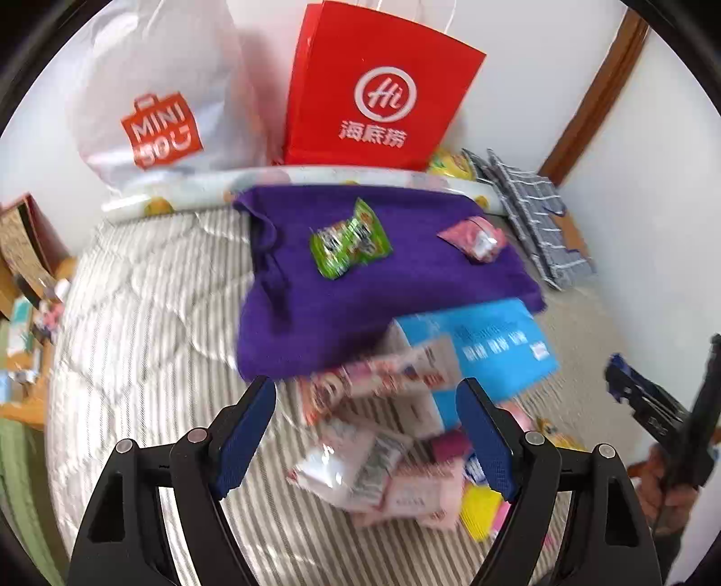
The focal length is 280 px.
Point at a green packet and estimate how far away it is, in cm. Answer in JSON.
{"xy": [356, 240], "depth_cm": 25.4}
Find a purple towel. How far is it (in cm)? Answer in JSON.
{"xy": [304, 322], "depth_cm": 23.7}
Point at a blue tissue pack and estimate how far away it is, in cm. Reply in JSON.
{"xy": [501, 349], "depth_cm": 20.5}
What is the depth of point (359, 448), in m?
0.174
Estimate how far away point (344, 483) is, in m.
0.156
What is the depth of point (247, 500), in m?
0.146
